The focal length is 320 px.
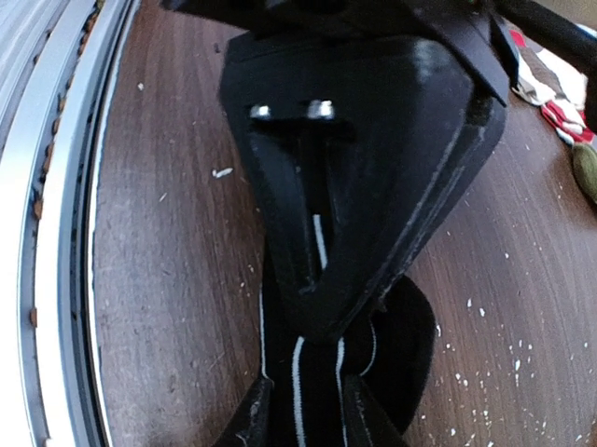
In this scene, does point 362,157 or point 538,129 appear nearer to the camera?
point 362,157

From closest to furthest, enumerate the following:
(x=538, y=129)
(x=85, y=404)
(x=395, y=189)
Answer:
(x=395, y=189) < (x=85, y=404) < (x=538, y=129)

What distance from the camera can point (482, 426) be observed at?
4.33 inches

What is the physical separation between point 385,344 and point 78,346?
4.03 inches

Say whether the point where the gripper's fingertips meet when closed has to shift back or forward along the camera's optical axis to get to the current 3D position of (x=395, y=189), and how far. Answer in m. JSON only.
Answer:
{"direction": "back", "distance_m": 0.036}

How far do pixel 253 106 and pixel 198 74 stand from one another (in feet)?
0.303

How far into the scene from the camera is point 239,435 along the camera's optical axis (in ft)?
0.203

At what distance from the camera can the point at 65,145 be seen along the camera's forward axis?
0.109m

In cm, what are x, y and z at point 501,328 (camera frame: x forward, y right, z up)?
(13.3, 10.1, -5.5)

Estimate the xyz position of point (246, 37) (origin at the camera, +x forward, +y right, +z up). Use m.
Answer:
(0.069, -0.014, 0.046)

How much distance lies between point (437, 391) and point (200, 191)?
12.8 centimetres

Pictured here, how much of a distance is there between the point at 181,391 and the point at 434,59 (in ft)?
0.369

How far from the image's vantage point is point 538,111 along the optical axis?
24.7 centimetres

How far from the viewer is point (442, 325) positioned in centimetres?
12.5

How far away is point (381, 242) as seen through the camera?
64mm

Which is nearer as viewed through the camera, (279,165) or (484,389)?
(279,165)

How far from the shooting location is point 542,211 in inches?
7.11

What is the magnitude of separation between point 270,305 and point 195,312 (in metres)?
0.026

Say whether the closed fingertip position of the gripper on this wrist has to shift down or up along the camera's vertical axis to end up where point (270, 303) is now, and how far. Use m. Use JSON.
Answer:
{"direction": "up", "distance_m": 0.026}

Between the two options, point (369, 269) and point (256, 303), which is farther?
point (256, 303)

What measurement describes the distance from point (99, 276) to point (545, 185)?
0.283 metres

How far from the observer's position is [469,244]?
0.147 metres

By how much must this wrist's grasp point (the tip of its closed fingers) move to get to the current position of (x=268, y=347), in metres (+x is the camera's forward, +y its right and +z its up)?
(0.007, -0.013, 0.013)

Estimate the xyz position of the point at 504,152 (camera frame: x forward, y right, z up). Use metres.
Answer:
(0.191, 0.143, 0.049)

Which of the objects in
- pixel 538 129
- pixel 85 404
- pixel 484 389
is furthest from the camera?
pixel 538 129

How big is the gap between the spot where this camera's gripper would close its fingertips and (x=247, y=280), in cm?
4.4

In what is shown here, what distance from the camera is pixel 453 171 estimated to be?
0.217 feet
